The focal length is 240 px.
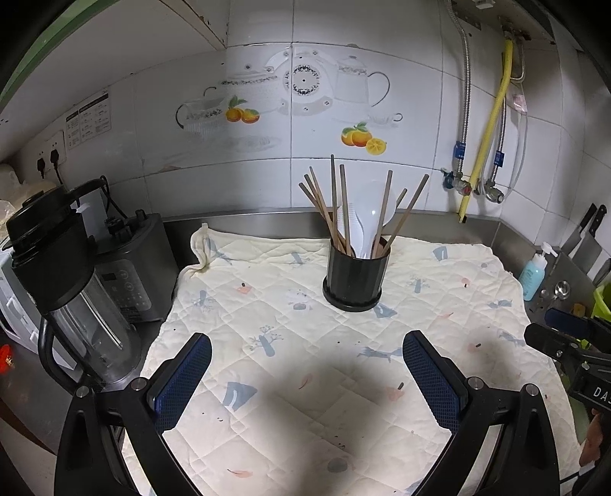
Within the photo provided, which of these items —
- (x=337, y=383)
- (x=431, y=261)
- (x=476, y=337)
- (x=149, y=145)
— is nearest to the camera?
(x=337, y=383)

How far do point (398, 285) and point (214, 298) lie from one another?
0.366 m

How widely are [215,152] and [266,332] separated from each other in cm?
35.4

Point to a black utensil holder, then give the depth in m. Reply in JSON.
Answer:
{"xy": [355, 281], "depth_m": 0.370}

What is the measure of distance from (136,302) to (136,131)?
13.88 inches

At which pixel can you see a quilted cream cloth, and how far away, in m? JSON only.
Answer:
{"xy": [290, 366], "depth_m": 0.313}

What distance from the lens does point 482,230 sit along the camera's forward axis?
547mm

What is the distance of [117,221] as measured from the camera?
31.0 cm

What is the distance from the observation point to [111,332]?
0.250 metres

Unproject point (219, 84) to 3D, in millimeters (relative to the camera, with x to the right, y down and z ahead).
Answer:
(-162, -339, 323)

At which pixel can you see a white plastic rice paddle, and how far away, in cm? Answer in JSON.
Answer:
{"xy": [369, 214], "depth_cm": 39.5}

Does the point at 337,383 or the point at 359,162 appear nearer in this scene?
the point at 337,383

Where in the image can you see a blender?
(72,282)

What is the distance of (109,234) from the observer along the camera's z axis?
30.5cm

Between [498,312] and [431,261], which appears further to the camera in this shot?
[431,261]

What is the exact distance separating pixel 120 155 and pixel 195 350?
0.532 m

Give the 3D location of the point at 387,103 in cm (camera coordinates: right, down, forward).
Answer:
(16.5, -32.6, 37.4)

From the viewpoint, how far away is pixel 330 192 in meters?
0.483

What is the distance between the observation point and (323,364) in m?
0.317

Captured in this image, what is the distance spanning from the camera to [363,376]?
0.300 m

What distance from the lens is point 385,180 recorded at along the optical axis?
475 mm
